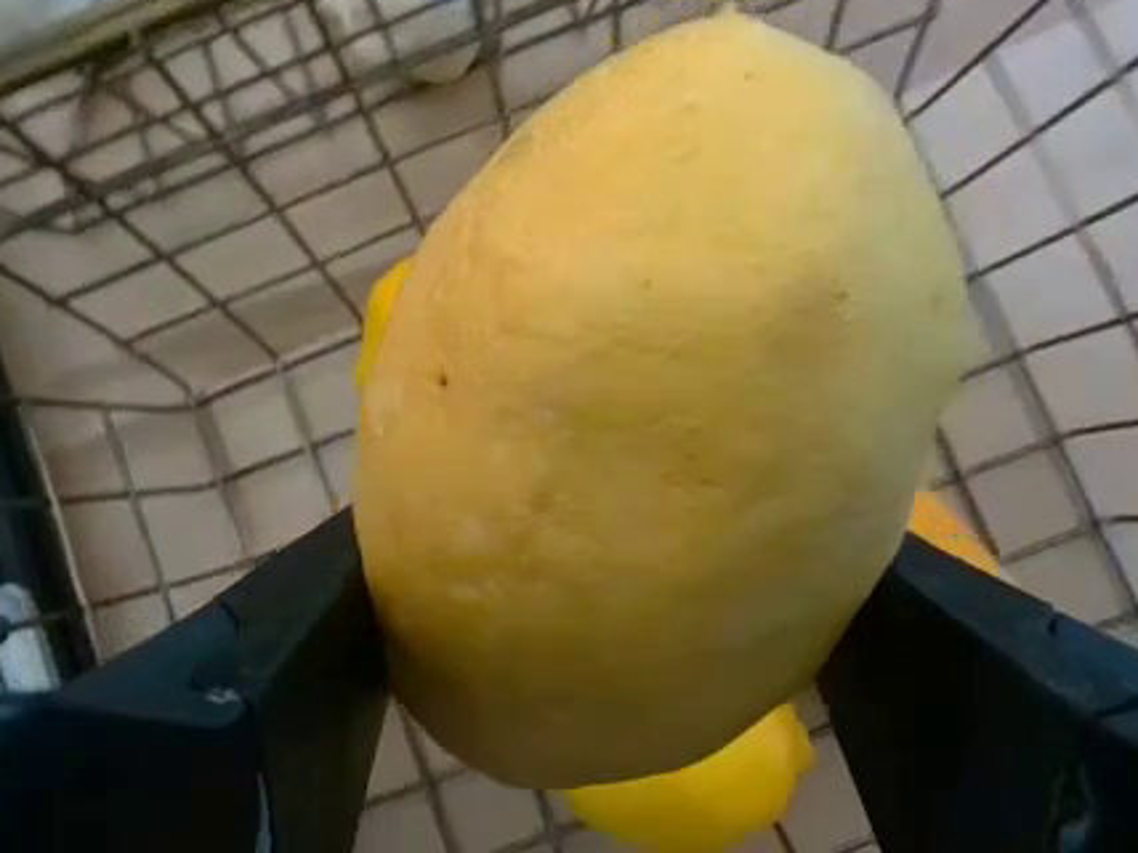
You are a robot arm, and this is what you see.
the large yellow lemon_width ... 4.8 cm.
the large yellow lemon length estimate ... 7.4 cm.
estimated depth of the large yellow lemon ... 6.6 cm.
